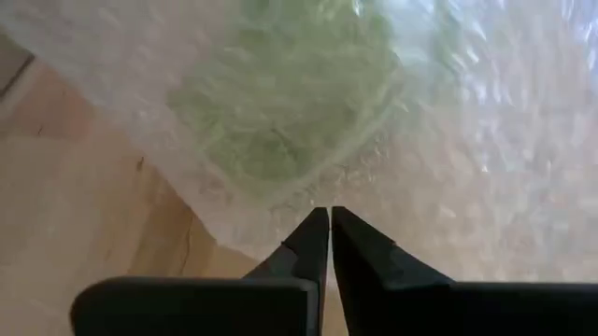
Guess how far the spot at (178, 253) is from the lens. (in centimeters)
15.6 cm.
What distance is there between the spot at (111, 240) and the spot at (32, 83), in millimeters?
131 mm.
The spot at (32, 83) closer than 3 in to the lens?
No.
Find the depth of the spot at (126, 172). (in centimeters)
17.5 cm.
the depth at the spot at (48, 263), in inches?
5.9 in.
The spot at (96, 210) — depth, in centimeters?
16.4 cm.
